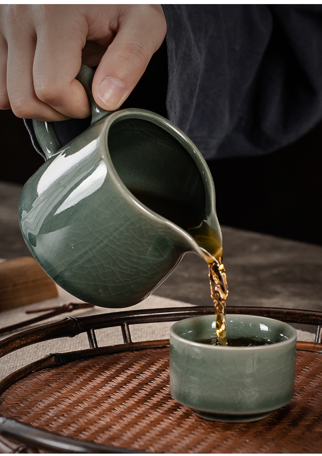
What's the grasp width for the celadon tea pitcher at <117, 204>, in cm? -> 9.6cm.
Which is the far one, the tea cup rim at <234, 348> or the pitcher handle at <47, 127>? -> The pitcher handle.
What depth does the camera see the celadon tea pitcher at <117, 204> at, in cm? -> 34.6cm.
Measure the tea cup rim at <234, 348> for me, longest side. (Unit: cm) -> 5.8cm.
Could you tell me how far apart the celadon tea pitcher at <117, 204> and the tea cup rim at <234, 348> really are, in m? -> 0.084m.
